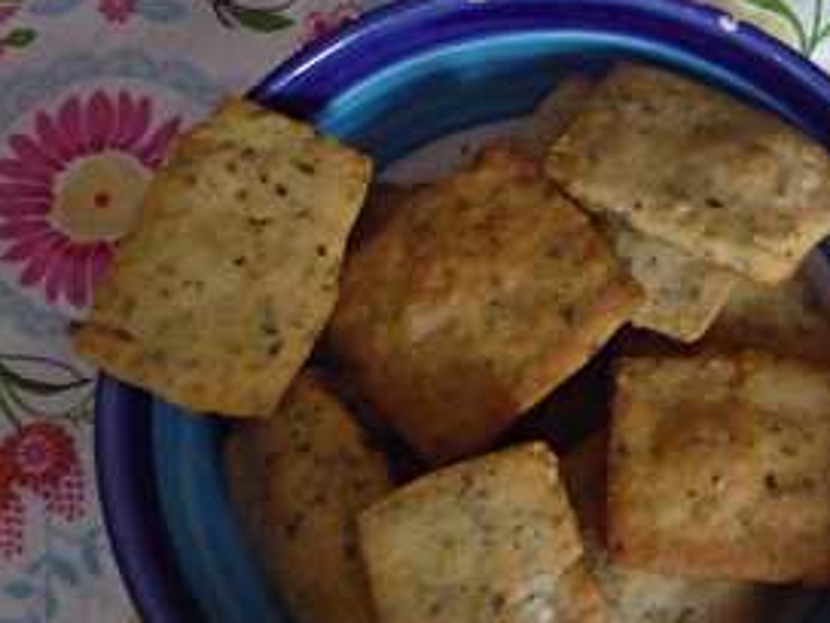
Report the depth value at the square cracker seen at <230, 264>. 43.8 centimeters.
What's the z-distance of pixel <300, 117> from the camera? 44.9 centimeters.
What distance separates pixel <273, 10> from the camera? 49.4 centimeters.
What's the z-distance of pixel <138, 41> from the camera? 49.5 centimeters.
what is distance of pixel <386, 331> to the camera 44.4 centimeters.
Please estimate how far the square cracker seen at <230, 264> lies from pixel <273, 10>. 7.3 centimeters.
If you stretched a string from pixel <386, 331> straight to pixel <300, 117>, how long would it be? 3.9 centimeters.
